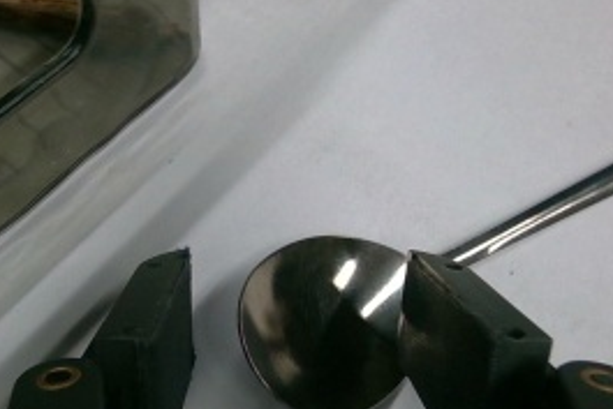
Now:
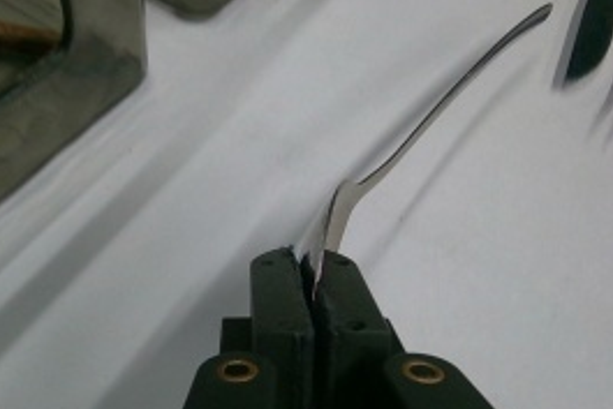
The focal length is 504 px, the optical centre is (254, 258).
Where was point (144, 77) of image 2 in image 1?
[195, 61]
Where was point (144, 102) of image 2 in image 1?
[193, 95]
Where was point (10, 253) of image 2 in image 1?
[17, 292]
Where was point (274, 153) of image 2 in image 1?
[352, 171]
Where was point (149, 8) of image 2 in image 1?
out of view
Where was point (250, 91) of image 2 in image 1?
[328, 83]
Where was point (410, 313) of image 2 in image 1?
hidden
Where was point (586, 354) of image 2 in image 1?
out of view
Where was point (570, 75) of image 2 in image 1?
out of view
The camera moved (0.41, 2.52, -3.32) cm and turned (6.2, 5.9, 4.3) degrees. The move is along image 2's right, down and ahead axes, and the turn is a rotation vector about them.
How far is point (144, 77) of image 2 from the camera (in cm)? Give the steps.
Match in image 1: (195, 61)
Lens distortion: small
Corrected for the turn = (195, 61) rotated by (-6.2, -5.9, -4.3) degrees = (132, 125)
Shift in y = 125 - 77 = 48 px
Pixels from centre = 125 - 258 = -133 px
Depth = (focal length * move down - pixels from centre * move ahead) / shift = (504 * 2.52 - (-133) * (-3.32)) / 48 = (1270.08 - 441.56) / 48 = 828.52 / 48 = 17.3 cm
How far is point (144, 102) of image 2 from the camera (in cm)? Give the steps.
Match in image 1: (193, 95)
Lens distortion: small
Corrected for the turn = (193, 95) rotated by (-6.2, -5.9, -4.3) degrees = (132, 158)
Shift in y = 158 - 102 = 56 px
Pixels from centre = 158 - 258 = -100 px
Depth = (focal length * move down - pixels from centre * move ahead) / shift = (504 * 2.52 - (-100) * (-3.32)) / 56 = (1270.08 - 332) / 56 = 938.08 / 56 = 16.8 cm
